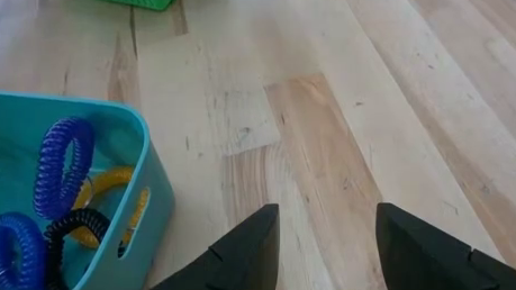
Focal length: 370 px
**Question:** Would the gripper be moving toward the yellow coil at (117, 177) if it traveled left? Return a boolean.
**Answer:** True

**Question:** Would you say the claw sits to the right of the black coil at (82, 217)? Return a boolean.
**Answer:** True

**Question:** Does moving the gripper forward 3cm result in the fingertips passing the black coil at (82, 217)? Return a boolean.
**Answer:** False

